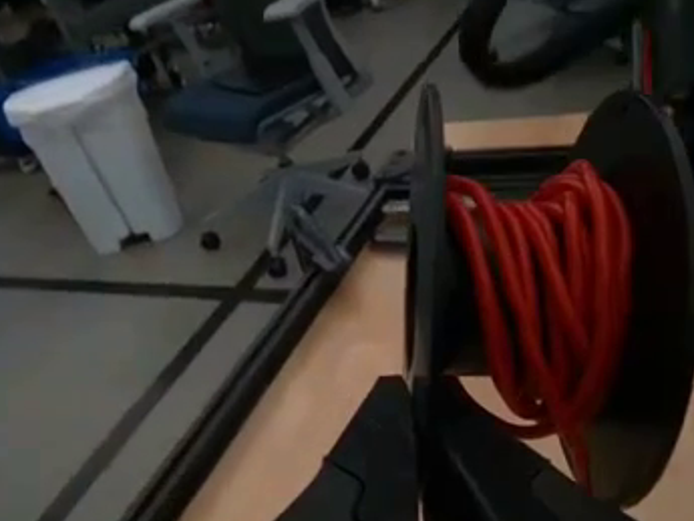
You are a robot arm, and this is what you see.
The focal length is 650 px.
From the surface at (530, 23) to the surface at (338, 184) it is 1.70 meters.
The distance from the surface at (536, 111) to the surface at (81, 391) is 1.92 meters.
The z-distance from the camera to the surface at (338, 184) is 2.27 meters.
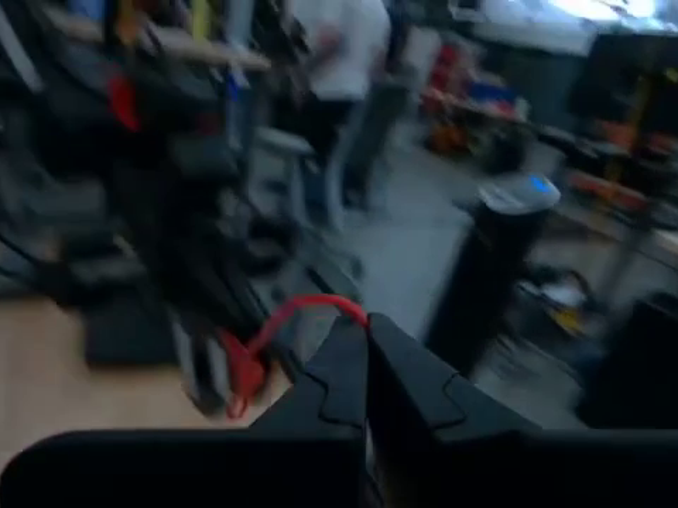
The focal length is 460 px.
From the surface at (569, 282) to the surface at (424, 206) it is 1.88 meters.
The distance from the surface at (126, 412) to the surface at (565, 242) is 2.94 meters.
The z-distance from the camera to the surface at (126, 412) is 0.46 meters.
